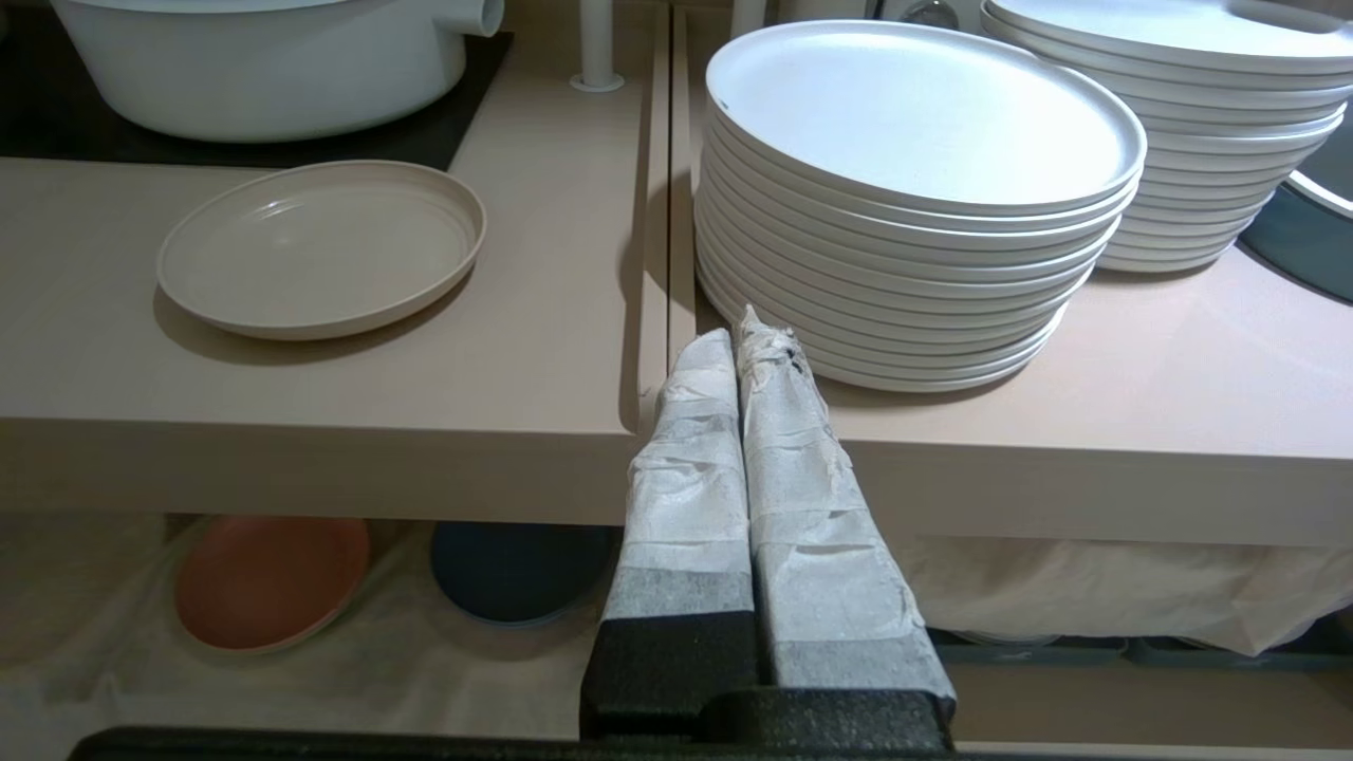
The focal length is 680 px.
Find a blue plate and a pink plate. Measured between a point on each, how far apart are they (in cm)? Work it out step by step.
Blue plate: at (519, 570), depth: about 74.8 cm
Pink plate: at (272, 579), depth: about 73.8 cm
Gap in the image plane: about 27.1 cm
Depth gap = 74.8 - 73.8 = 1.0 cm
Straight-line distance = sqrt(gap in the image plane^2 + depth gap^2) = sqrt(27.1^2 + 1.0^2) = 27.1 cm
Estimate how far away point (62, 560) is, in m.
0.75
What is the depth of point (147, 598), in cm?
71.7
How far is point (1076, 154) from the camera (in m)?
0.34
